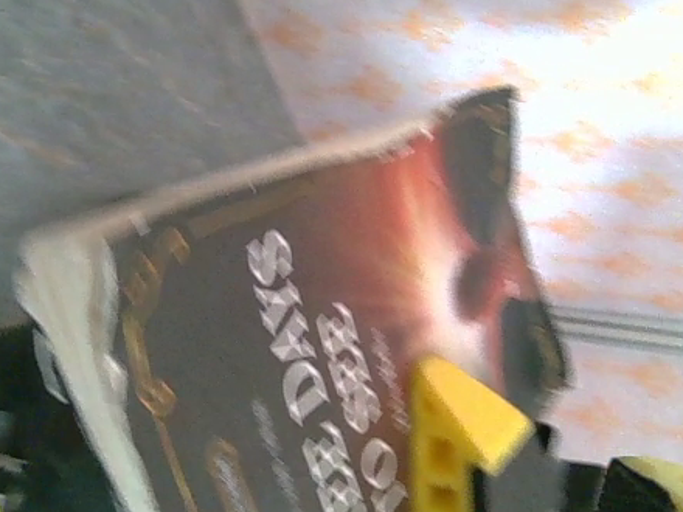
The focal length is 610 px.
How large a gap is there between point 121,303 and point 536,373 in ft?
0.68

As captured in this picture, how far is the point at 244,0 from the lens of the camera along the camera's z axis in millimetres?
538

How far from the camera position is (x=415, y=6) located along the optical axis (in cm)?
51.1

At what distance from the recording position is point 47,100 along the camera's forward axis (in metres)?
0.34

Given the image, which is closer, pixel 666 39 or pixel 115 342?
pixel 115 342

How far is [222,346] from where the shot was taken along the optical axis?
12.8 cm

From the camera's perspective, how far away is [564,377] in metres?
0.28

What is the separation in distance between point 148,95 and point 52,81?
90 mm

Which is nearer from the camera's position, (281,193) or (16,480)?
(281,193)

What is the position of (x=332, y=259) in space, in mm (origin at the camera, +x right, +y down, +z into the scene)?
(-3, 1, 162)

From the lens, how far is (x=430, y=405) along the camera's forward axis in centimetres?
18.7

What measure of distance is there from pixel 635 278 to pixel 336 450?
27.90 inches

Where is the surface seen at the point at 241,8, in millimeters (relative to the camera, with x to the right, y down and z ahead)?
(-89, -220, 538)

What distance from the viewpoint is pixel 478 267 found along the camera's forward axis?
235 millimetres

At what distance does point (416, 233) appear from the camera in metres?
0.20

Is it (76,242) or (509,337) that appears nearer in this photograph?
(76,242)

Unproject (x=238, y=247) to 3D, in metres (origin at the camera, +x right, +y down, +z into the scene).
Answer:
(-0.023, -0.002, 0.133)

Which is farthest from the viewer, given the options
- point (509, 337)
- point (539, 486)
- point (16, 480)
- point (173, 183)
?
point (173, 183)

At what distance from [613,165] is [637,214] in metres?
0.09

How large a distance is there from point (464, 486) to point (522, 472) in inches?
0.97

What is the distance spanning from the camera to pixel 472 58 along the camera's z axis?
542mm

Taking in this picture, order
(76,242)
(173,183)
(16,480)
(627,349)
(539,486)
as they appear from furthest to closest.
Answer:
(627,349) > (173,183) > (16,480) > (539,486) > (76,242)

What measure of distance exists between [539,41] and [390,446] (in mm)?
432
